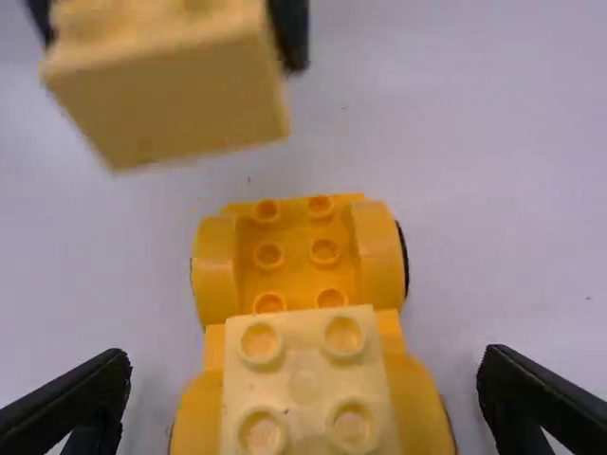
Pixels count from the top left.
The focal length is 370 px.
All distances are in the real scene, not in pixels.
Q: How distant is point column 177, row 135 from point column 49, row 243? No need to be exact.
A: 0.12 m.
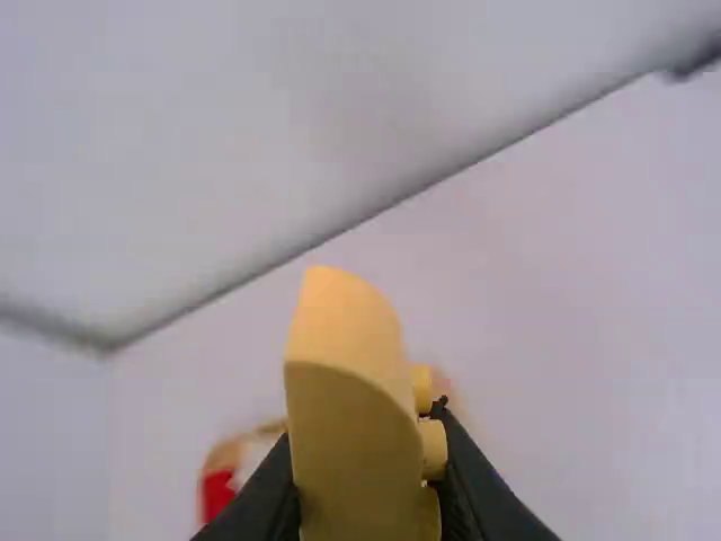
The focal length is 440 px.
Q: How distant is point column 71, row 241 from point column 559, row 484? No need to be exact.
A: 0.50 m.
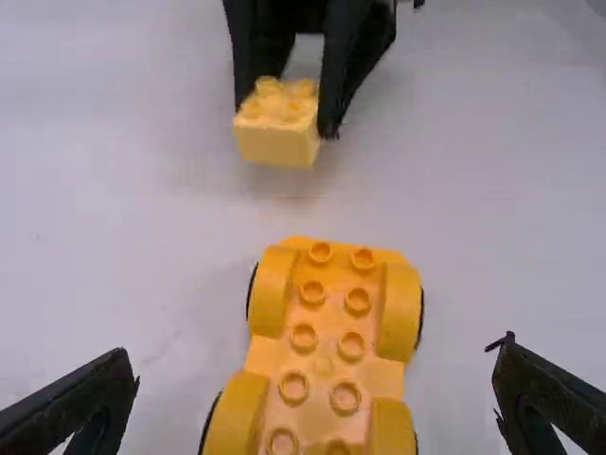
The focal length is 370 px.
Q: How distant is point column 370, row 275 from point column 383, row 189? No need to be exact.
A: 0.07 m.
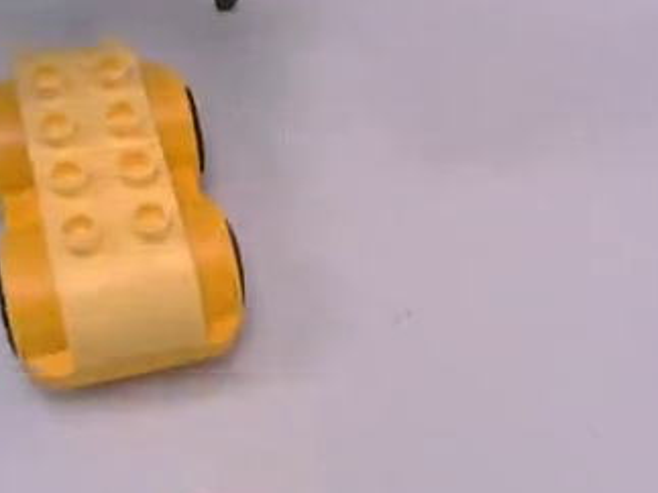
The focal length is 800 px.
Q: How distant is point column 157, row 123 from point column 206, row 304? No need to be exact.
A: 0.05 m.
